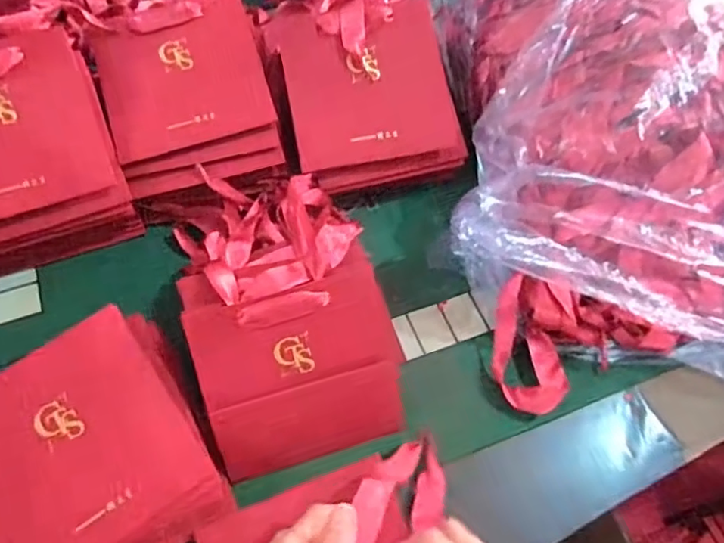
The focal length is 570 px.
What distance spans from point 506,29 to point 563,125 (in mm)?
125

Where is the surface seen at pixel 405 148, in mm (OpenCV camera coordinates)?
(38, -109, 498)

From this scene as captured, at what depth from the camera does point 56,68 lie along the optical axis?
440mm

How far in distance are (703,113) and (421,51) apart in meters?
0.231

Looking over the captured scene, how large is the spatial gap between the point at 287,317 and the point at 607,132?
0.947 feet

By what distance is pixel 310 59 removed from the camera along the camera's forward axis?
0.487 meters

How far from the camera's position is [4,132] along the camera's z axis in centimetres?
42.9

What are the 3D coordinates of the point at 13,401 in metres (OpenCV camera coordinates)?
(-0.236, 0.088, 0.373)

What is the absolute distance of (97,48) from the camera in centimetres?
47.7

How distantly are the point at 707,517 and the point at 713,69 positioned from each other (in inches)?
18.49

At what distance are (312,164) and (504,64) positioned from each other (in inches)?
7.86

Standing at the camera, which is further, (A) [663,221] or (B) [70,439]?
(A) [663,221]

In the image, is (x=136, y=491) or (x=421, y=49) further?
(x=421, y=49)

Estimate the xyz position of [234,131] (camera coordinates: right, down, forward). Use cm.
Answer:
(-11.0, -12.1, 47.8)

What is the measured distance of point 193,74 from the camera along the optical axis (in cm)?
48.3

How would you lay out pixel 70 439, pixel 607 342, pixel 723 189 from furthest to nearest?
pixel 607 342 → pixel 723 189 → pixel 70 439

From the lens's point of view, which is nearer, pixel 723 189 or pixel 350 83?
pixel 723 189

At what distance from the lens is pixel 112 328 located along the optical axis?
0.392 m

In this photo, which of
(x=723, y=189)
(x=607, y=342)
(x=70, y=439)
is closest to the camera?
(x=70, y=439)

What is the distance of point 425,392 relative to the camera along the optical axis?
61.2 centimetres

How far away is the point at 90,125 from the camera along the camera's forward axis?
0.454 metres

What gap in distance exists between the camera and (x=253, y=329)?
15.62 inches

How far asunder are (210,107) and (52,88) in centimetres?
12.7
